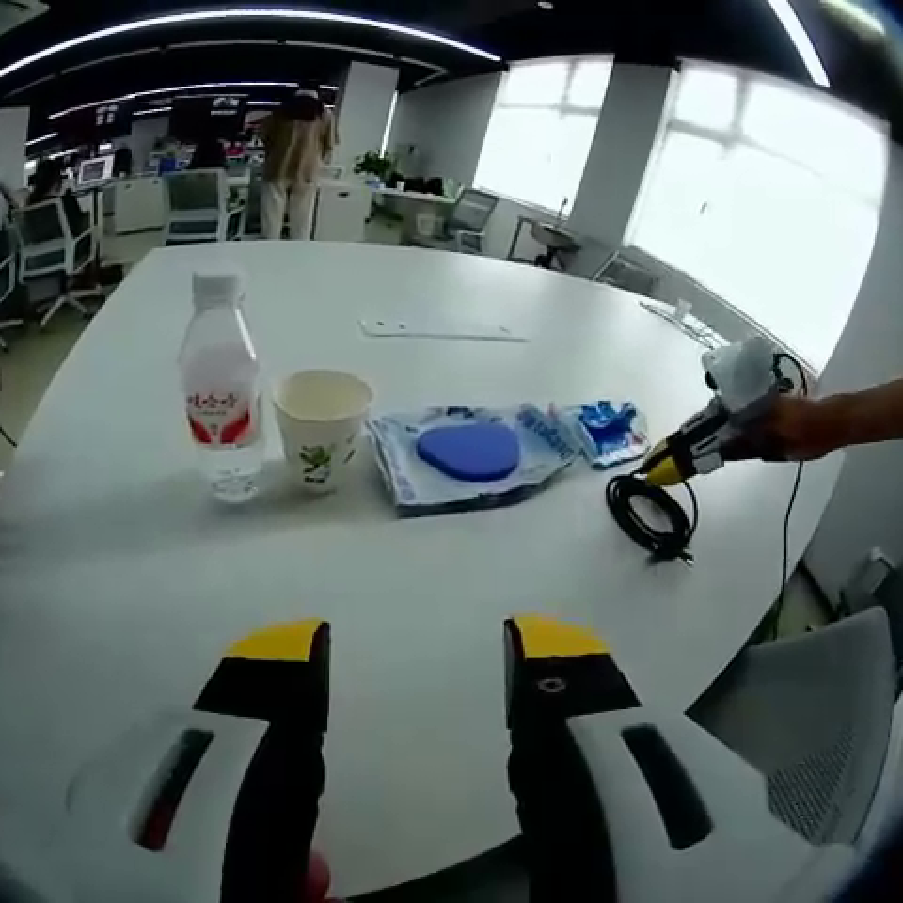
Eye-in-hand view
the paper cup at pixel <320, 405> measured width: 59 mm
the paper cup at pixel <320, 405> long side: 87 mm
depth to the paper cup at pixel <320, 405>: 307 mm
